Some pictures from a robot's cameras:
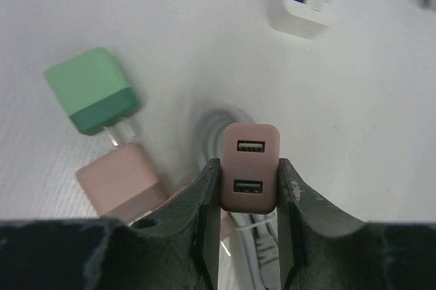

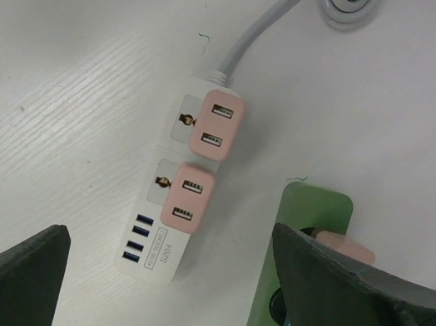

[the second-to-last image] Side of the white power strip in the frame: right.
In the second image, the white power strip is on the left.
